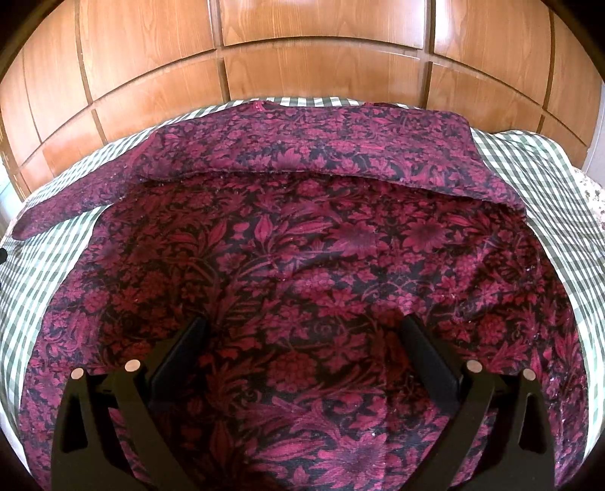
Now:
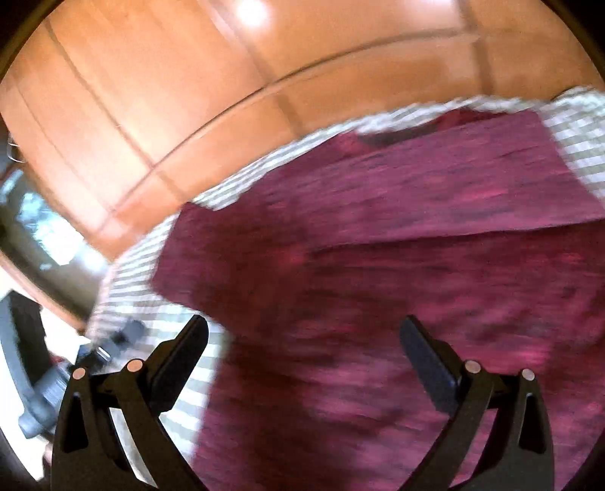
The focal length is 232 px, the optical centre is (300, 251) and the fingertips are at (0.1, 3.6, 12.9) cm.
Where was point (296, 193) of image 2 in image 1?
[193, 128]
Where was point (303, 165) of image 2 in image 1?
[213, 117]
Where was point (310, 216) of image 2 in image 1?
[195, 144]
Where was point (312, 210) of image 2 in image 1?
[199, 140]
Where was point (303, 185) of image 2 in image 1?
[202, 124]
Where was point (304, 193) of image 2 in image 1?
[200, 129]
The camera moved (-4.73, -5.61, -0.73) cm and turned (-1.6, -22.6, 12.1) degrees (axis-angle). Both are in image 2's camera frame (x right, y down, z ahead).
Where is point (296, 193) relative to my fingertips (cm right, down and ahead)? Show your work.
Match in image 1: (193, 128)
Lens distortion: too large to triangulate
Estimated depth ≈ 23.7 cm
Right of the camera ≈ -0.4 cm
Down from the camera ≈ -6.1 cm
Offset = (right, down, depth) - fingertips = (-0.4, -6.1, 23.7) - (0.1, 3.6, 12.9) = (-0.5, -9.7, 10.8) cm
Would closing now pinch that exact spot? no
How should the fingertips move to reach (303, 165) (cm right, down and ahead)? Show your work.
Match in image 1: (213, 117)
Lens distortion: too large to triangulate
Estimated depth ≈ 29.2 cm
Right of the camera ≈ 0.4 cm
Down from the camera ≈ -11.4 cm
Offset = (right, down, depth) - fingertips = (0.4, -11.4, 29.2) - (0.1, 3.6, 12.9) = (0.3, -15.0, 16.3) cm
Would closing now pinch that exact spot? no
